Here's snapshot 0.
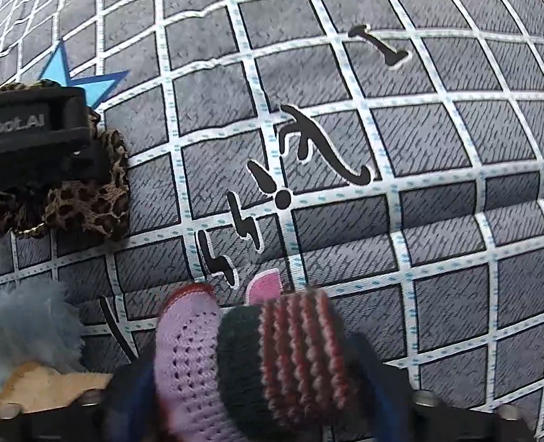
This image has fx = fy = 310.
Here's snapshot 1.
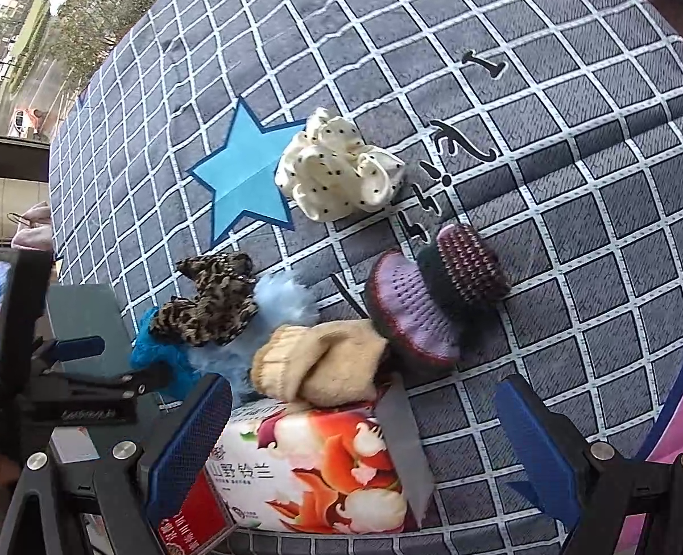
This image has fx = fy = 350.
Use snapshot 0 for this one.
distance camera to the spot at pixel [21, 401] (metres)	0.070
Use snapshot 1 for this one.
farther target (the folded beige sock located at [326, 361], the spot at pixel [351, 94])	spot at pixel [351, 94]
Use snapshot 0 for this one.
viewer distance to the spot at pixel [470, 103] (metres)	0.116
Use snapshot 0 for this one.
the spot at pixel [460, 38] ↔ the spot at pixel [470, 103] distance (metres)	0.041
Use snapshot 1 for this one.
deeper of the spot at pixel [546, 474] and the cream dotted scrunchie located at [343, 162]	cream dotted scrunchie located at [343, 162]
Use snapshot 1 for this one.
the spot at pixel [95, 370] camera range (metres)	0.289
